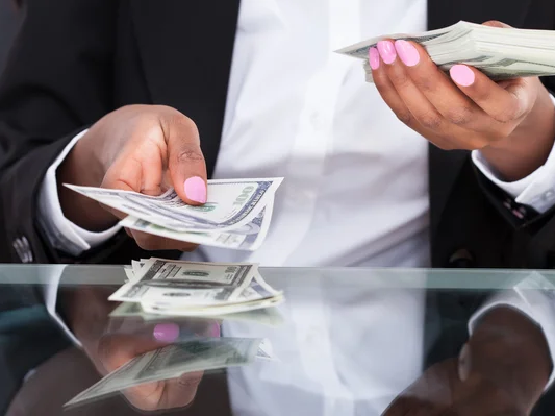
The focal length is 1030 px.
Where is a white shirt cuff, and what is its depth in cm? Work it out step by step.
Pixel: (57, 219)
Edge pixels: (50, 166), (78, 254)
Size in pixels = √((78 − 50)² + (254 − 166)²) = 92 px
Real size ≈ 6.5 cm
Depth = focal length × real size ÷ size in pixels = 1030 × 6.5 ÷ 92 = 72.8 cm
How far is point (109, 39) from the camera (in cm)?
85.5
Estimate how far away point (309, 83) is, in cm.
77.3
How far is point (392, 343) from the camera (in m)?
0.478
